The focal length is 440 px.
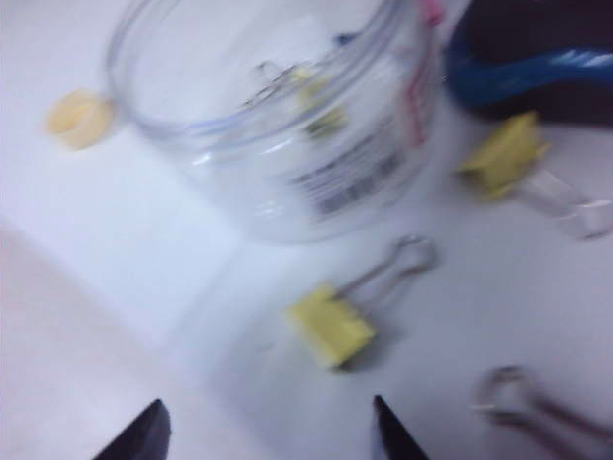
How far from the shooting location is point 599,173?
0.14m

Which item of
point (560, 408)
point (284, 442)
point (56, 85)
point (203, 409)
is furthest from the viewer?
point (56, 85)

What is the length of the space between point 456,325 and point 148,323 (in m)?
0.12

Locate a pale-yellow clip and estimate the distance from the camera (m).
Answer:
(319, 105), 0.120 m

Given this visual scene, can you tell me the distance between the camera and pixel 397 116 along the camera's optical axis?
0.455 ft

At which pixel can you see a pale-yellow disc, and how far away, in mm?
(77, 120), 251 mm

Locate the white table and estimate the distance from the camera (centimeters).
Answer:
[113,250], 20.6 centimeters

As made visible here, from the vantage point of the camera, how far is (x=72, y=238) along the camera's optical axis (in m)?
0.22

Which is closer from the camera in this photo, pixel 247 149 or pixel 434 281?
pixel 247 149

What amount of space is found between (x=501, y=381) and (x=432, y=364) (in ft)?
0.06

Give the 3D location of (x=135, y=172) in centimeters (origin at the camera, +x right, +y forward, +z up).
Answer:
(-8.6, 22.6, 2.9)

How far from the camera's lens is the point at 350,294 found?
0.15 m

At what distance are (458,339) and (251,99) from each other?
148 mm

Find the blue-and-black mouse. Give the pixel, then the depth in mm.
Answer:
[544,66], 132 mm

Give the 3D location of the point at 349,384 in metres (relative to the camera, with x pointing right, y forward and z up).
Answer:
(0.014, 0.142, -0.049)

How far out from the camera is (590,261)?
0.434ft

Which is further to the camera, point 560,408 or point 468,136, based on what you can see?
point 468,136

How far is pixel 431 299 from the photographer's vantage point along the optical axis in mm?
144

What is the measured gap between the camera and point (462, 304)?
14.0 centimetres

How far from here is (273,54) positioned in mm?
231

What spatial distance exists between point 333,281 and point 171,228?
83 millimetres

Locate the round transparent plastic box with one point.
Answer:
[280, 114]
